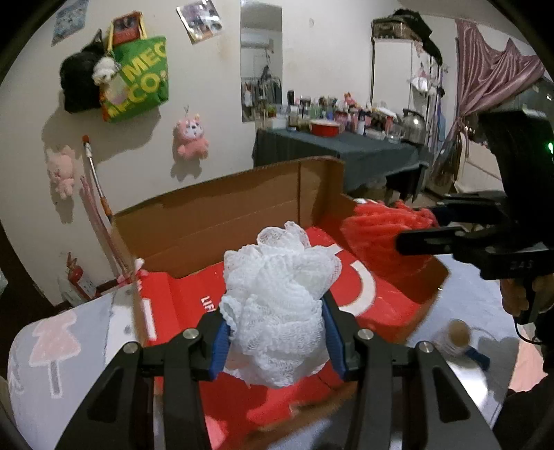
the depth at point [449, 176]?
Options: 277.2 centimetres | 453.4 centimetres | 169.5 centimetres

169.5 centimetres

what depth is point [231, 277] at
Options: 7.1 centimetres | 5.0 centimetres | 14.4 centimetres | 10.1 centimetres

10.1 centimetres

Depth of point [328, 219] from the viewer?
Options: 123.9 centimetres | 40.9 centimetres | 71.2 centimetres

40.9 centimetres

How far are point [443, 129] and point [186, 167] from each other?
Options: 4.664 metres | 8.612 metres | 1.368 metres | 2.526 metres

2.526 metres

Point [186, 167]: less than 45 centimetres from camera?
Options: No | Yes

No

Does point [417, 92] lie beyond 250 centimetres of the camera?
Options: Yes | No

No

